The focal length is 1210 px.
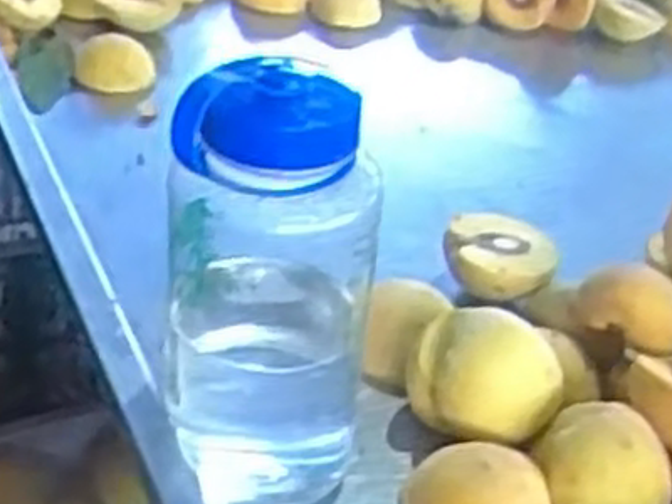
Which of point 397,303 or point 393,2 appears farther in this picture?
point 393,2

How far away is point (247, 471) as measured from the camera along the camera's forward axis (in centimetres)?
59.2

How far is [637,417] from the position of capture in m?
0.57

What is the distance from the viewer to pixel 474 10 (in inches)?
45.17

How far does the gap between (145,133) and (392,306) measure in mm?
308

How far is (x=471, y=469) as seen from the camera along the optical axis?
57.7 centimetres

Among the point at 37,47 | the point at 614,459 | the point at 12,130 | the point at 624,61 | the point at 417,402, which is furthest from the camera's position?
the point at 624,61

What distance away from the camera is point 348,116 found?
0.49m

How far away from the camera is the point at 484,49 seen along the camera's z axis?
1.13 m

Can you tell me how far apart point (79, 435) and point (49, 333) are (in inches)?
11.95

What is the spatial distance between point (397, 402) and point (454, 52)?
54.3cm

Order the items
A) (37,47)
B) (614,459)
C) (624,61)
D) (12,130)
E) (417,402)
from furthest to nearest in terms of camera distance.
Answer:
(624,61) → (37,47) → (12,130) → (417,402) → (614,459)

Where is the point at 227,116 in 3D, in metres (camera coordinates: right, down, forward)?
(-0.044, -0.054, 0.491)

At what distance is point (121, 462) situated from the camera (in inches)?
32.64

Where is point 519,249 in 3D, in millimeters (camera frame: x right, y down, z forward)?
(111, -1, 731)

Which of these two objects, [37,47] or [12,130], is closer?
[12,130]

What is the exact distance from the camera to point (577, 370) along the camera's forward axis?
64.8 cm

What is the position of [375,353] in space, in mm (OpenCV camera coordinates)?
(22, 56, 668)

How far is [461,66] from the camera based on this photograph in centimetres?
111.3

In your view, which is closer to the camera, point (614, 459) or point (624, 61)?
point (614, 459)

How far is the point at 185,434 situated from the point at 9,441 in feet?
0.89

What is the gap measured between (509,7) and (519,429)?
0.62m

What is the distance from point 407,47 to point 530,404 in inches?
23.27
